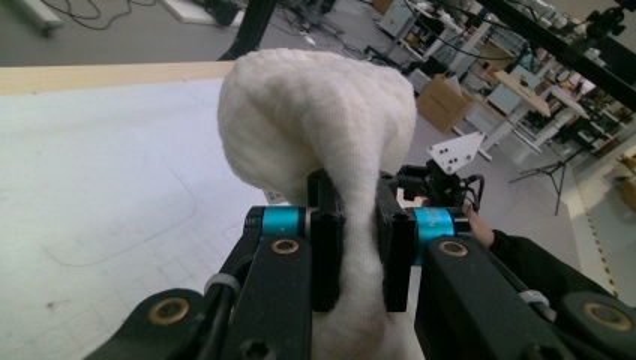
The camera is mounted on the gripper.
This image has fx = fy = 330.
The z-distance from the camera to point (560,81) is 4.4 meters.
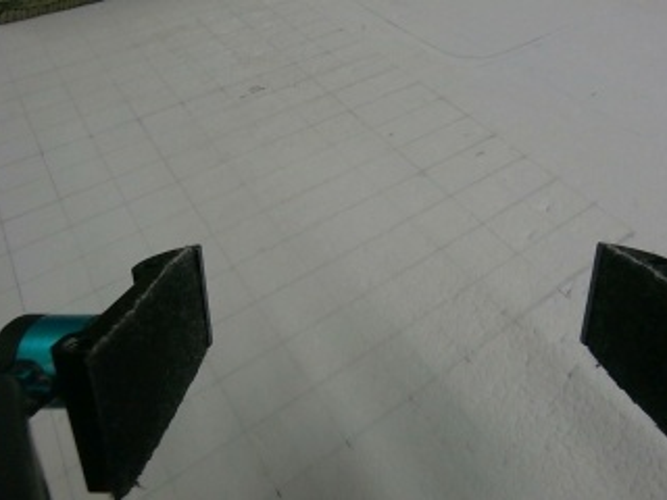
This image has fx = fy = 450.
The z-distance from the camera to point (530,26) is 0.3 meters.
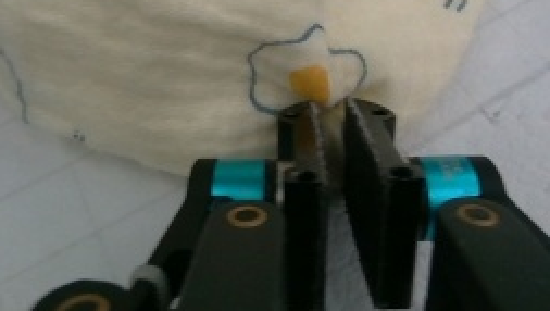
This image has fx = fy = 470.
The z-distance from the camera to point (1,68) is 0.1 meters.
